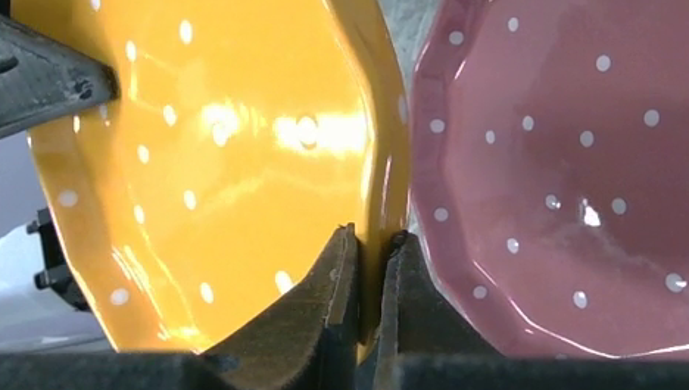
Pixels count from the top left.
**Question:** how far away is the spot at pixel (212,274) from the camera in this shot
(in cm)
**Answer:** 22.0 centimetres

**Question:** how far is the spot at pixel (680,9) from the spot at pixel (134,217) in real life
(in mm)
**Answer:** 212 millimetres

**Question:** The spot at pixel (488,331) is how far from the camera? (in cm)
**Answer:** 28.5 centimetres

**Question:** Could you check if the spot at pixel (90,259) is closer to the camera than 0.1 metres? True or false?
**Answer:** False

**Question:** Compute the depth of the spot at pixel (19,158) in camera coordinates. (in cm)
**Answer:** 76.7 centimetres

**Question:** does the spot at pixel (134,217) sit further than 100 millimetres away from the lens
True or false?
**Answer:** True

